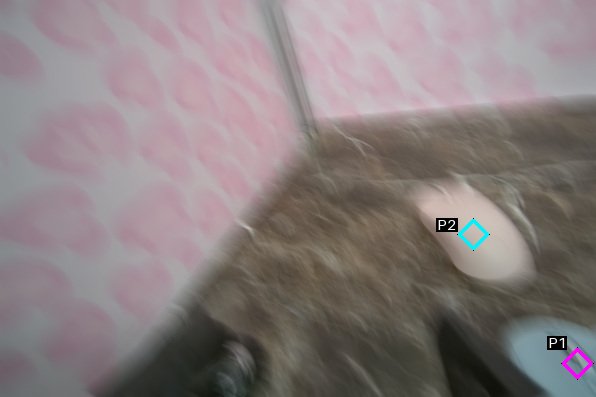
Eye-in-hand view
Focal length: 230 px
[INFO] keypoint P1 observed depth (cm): 12.5
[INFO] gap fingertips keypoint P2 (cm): 16.1
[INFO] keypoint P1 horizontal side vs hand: right
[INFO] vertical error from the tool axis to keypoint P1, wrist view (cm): down 4.7
